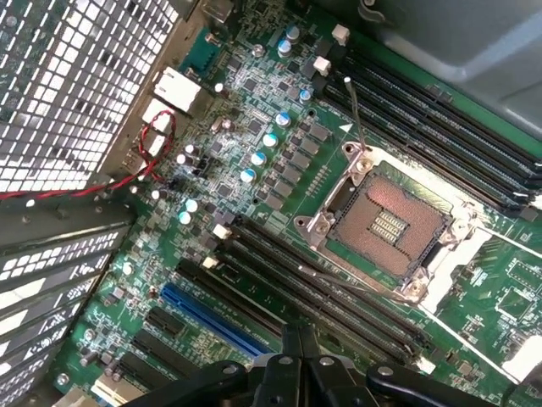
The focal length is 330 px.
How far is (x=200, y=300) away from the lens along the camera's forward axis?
0.755ft

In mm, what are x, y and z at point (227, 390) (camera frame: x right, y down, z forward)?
(-12, 52, 93)

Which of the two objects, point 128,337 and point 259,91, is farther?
point 128,337

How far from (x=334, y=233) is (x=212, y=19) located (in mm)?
149

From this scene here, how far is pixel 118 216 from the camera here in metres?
0.22

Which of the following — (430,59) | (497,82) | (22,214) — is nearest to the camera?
(22,214)

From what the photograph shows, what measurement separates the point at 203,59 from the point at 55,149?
0.10 m

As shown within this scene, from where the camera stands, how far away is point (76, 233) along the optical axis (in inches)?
6.84

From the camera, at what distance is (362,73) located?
0.669 ft

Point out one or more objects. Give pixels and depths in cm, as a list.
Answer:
- motherboard [279, 144]: 21.6 cm

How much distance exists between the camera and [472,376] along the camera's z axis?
0.21 metres

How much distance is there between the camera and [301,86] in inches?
8.34

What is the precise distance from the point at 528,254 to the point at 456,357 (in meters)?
0.08

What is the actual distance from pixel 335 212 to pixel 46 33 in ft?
0.55

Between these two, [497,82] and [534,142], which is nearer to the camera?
[497,82]

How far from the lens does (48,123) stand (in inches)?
5.58

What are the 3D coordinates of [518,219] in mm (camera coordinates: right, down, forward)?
(153, 7, 203)

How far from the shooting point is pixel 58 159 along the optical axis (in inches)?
6.31
